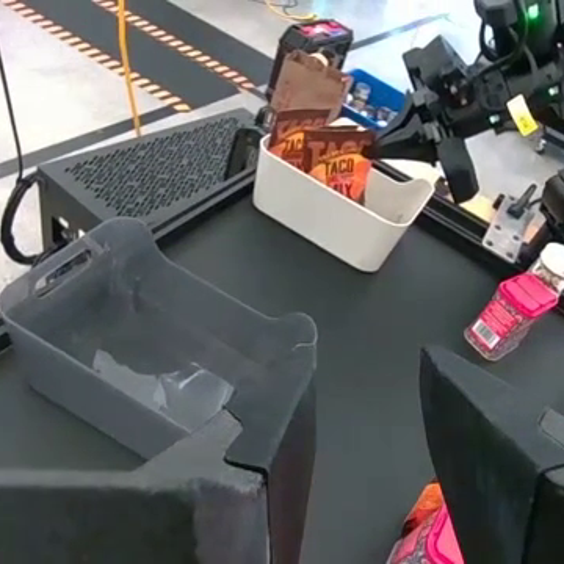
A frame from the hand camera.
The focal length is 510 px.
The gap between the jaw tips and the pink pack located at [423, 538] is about 26 centimeters.
